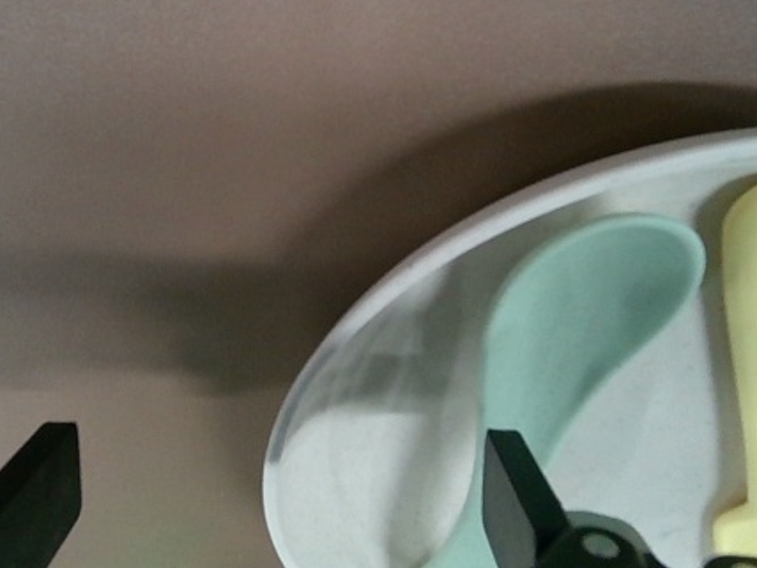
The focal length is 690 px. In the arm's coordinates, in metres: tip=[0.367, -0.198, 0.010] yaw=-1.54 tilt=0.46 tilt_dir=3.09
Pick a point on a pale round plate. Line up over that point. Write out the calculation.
Pale round plate: pixel (368, 457)
Where the gripper would land: (282, 466)
Gap right in the image ≈ 0.021 m
Gap up in the image ≈ -0.011 m
Image right, in the arm's axes = (cos(yaw), sin(yaw)) = (cos(-1.54), sin(-1.54)) = (0.031, -1.000)
Image up, in the arm's axes = (-sin(yaw), cos(yaw)) = (1.000, 0.031)
Move = gap right × image right + gap up × image up = 0.021 × (0.031, -1.000) + (-0.011) × (1.000, 0.031) = (-0.010, -0.021) m
Goal = tip + move = (0.367, -0.198) + (-0.010, -0.021) = (0.357, -0.219) m
Distance to move = √((-0.010)² + (-0.021)²) = 0.023 m
Already lined up (within 0.02 m)? 0.023 ≥ 0.02, so no
